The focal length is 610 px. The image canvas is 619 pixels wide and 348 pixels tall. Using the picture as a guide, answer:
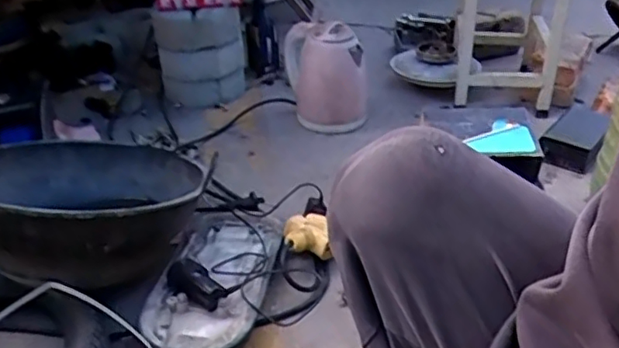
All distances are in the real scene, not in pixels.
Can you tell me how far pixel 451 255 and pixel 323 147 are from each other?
0.90 m

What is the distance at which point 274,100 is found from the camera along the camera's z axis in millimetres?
1450

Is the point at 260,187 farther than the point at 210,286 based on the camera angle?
Yes

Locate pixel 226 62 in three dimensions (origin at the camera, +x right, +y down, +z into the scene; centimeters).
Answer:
(-19.8, -26.7, 145.3)

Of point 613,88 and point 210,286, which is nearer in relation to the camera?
point 210,286

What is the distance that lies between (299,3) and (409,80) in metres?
0.68

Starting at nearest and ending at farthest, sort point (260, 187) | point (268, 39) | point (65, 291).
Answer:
point (65, 291) < point (260, 187) < point (268, 39)

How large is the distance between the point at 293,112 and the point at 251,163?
22.2 cm

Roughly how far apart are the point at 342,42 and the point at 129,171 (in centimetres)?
51.7

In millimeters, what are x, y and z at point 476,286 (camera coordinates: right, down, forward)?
(103, 69, 374)

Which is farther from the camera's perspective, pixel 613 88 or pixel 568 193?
pixel 613 88

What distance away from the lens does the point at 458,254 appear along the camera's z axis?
0.37 meters

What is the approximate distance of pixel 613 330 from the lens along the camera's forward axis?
307 millimetres

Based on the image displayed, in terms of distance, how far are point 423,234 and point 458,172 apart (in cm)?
4.8

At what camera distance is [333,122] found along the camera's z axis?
4.275ft

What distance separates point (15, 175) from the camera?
37.52 inches

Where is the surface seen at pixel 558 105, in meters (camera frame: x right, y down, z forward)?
(0.551, -0.152, 1.341)

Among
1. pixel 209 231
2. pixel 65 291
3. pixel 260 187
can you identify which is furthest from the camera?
pixel 260 187

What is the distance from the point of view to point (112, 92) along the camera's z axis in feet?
5.18

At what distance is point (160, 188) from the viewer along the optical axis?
3.461 feet

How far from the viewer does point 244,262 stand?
0.92m

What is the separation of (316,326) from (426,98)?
78.1 centimetres

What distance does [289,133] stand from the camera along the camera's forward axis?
4.345 feet
